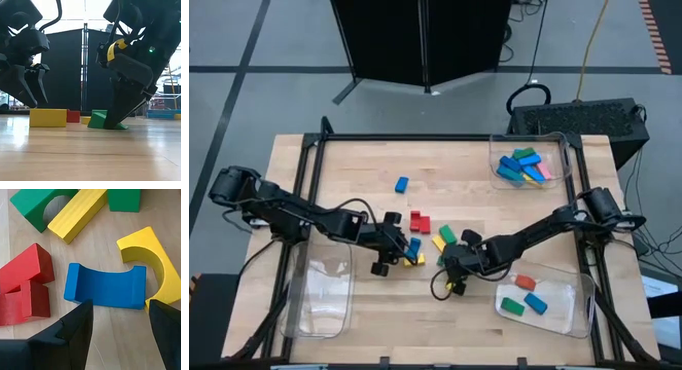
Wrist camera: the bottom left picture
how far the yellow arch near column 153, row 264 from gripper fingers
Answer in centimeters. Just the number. 5.2
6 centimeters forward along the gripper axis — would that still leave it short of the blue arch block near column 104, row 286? no
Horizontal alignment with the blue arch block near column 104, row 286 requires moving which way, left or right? left
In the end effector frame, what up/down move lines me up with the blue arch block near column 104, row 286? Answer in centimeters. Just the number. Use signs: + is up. 0.4
